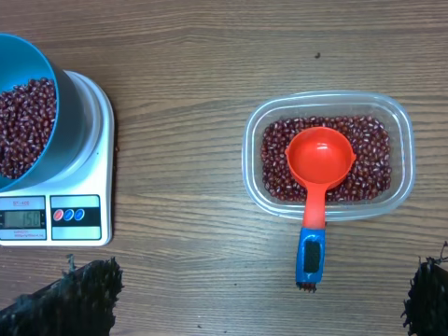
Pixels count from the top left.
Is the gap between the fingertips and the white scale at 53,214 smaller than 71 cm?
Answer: yes
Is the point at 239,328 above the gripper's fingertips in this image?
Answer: no
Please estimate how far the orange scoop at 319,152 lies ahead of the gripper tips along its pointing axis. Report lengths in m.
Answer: 0.220 m
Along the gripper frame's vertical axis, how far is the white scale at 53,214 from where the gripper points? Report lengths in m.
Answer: 0.136 m down
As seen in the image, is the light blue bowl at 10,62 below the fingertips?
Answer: no
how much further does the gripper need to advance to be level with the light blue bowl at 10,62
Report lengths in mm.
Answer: 289 mm
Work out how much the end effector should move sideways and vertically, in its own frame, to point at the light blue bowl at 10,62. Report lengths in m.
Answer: 0.298 m left / 0.037 m up
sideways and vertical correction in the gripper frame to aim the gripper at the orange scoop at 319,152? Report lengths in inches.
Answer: 2.0 in right / 1.8 in down
